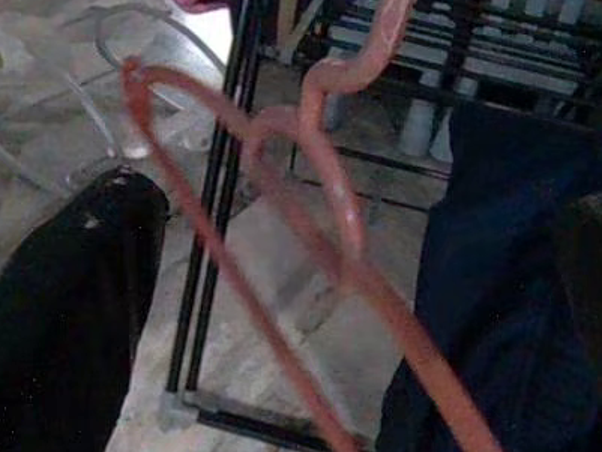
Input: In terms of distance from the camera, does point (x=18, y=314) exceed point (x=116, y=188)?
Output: No.
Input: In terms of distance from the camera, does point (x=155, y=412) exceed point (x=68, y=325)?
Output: Yes.
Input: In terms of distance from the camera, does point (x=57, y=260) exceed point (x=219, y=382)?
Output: No.
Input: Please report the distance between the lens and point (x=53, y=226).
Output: About 8.2 centimetres.
